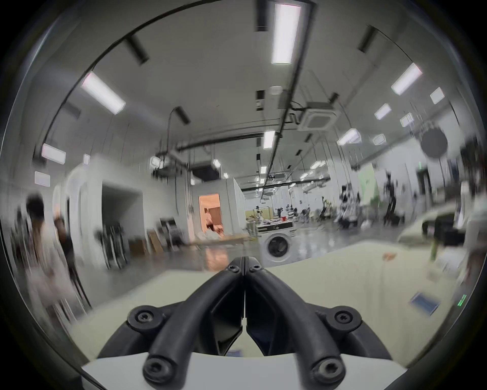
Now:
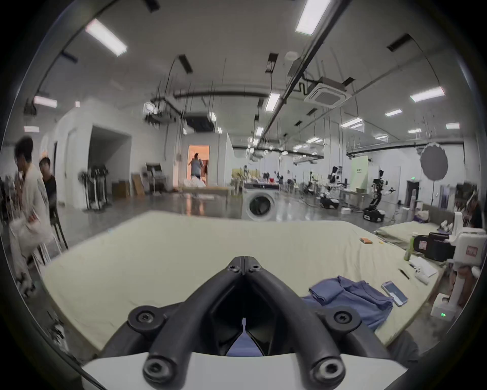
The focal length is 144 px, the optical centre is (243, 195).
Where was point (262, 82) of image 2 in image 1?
[256, 121]
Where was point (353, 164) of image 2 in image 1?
[360, 176]
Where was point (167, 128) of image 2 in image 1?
[175, 182]
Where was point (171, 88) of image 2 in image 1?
[173, 141]
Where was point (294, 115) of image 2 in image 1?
[292, 146]
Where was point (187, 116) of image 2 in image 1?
[192, 167]
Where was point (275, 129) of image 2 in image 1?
[278, 164]
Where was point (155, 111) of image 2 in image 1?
[161, 165]
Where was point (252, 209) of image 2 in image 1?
[271, 250]
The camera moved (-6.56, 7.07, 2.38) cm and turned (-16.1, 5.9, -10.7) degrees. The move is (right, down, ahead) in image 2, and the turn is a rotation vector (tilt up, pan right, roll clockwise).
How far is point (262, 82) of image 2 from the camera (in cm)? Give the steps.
In image 1: (256, 121)
Lens distortion: too large to triangulate
Depth by eye ≈ 509.9 cm
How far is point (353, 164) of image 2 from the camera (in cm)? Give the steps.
In image 1: (360, 176)
Lens distortion: too large to triangulate
Depth by eye ≈ 475.8 cm
